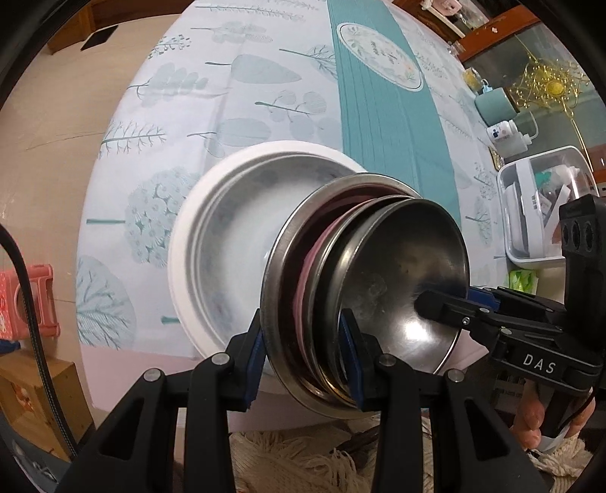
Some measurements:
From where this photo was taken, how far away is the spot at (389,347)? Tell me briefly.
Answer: From the lens, the spot at (389,347) is about 5.7 in away.
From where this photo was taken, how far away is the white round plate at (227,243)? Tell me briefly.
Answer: From the lens, the white round plate at (227,243) is about 6.6 in away.
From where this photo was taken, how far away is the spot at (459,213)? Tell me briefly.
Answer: From the lens, the spot at (459,213) is about 12.4 in away.
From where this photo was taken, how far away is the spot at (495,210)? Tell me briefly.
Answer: From the lens, the spot at (495,210) is about 15.2 in away.
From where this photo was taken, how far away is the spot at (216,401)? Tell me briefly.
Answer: From the lens, the spot at (216,401) is about 2.1 in away.
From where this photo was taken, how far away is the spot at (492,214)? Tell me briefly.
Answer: From the lens, the spot at (492,214) is about 14.8 in away.
